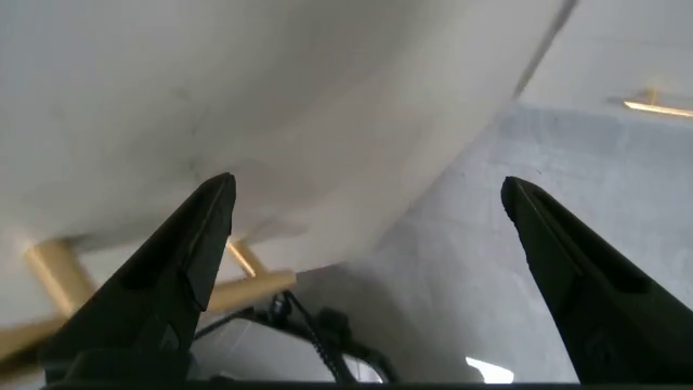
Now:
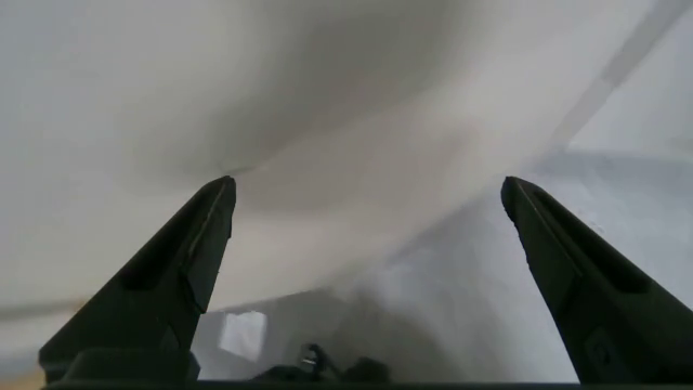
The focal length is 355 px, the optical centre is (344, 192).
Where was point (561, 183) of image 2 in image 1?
[513, 139]
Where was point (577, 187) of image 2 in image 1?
[526, 143]
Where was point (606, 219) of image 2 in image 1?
[547, 171]
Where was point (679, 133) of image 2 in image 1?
[604, 90]
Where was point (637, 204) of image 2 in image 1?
[573, 159]
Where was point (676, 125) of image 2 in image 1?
[601, 81]
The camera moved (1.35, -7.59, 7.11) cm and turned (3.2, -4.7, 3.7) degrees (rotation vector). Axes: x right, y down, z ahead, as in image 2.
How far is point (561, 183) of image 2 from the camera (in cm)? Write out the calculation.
Match in image 1: (513, 139)
Lens distortion: small
With the camera's turn undone = (513, 139) rotated by (-3.2, 4.7, -3.7) degrees = (545, 145)
Shift in y = 145 - 183 = -38 px
Pixels from centre = 145 - 192 = -47 px
Depth = (focal length * move down - pixels from centre * move ahead) / shift = (355 * (-7.59) - (-47) * 7.11) / (-38) = (-2694.45 - (-334.17)) / (-38) = -2360.28 / (-38) = 62.1 cm
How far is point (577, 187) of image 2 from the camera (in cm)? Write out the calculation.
Match in image 1: (526, 143)
Lens distortion: small
With the camera's turn undone = (526, 143) rotated by (-3.2, 4.7, -3.7) degrees = (560, 148)
Shift in y = 148 - 187 = -39 px
Pixels from centre = 148 - 192 = -44 px
Depth = (focal length * move down - pixels from centre * move ahead) / shift = (355 * (-7.59) - (-44) * 7.11) / (-39) = (-2694.45 - (-312.84)) / (-39) = -2381.61 / (-39) = 61.1 cm
